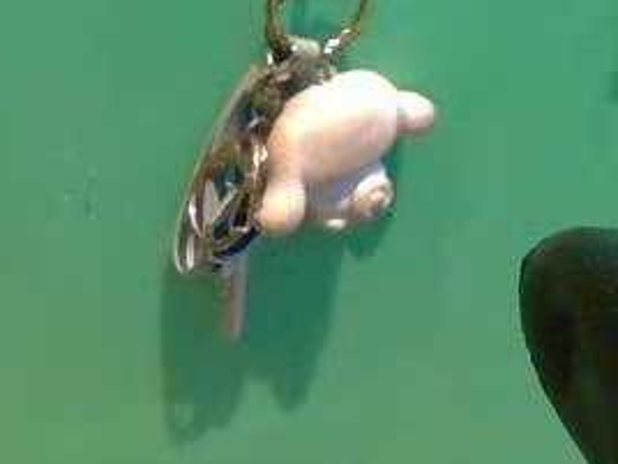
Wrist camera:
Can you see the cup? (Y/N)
N.
At which pixel can you see a white charm, and how far away, in mm?
335,148, 206 millimeters
how far apart the keys located at 280,153 and pixel 612,72
Answer in mm. Number only.
95
